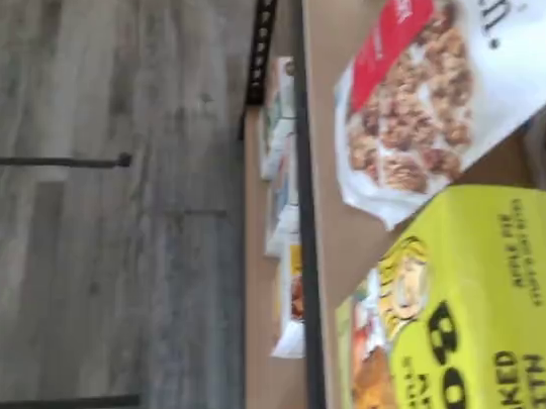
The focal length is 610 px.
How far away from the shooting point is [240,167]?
1246 mm

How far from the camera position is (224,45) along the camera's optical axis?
1.402 metres

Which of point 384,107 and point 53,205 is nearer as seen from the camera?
point 384,107

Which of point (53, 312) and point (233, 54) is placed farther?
point (233, 54)

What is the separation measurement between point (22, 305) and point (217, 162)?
1.497 ft

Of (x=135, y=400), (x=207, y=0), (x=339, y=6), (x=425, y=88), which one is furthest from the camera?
(x=207, y=0)

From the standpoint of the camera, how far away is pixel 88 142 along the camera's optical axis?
123.7cm

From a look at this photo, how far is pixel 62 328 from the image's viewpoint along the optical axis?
1051 mm

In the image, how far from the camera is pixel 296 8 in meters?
0.515

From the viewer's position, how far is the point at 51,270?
3.605ft

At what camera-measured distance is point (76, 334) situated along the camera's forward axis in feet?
3.441

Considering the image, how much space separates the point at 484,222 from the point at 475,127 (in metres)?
0.083

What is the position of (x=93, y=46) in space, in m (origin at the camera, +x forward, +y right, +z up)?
(1.360, -0.399, 0.350)

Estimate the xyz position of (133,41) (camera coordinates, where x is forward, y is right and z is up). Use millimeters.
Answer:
(1380, -314, 367)

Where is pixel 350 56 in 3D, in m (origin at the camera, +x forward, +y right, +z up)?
(0.462, 0.058, 0.112)

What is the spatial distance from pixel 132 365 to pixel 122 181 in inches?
14.40

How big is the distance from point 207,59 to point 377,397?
1.191 metres

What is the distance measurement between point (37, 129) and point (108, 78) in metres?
0.191

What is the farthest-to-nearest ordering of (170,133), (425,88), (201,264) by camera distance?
1. (170,133)
2. (201,264)
3. (425,88)

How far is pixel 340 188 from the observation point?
0.403 m

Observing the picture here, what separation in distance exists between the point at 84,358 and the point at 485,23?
0.927 m

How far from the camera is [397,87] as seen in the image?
332 millimetres
